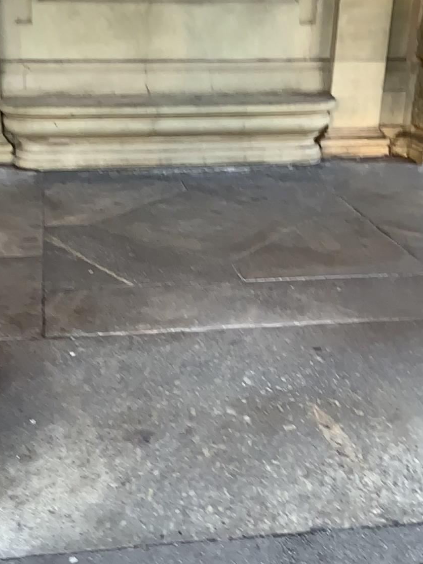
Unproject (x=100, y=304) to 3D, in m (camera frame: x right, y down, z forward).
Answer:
(-0.50, 0.10, 3.64)

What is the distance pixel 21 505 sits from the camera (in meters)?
2.34

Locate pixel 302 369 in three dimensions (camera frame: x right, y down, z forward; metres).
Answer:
(0.35, 0.34, 3.17)

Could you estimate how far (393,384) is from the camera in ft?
10.1

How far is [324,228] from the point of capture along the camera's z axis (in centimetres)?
484

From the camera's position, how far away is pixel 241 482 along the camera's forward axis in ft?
8.20

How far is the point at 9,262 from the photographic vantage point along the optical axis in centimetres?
415

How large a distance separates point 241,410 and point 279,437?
7.6 inches

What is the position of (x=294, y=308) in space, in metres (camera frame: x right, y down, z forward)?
(0.38, 0.12, 3.68)

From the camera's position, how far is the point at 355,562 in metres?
2.19

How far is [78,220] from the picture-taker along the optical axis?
4.88 m

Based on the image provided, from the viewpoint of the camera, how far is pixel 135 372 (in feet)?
10.1

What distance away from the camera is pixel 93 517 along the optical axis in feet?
7.59
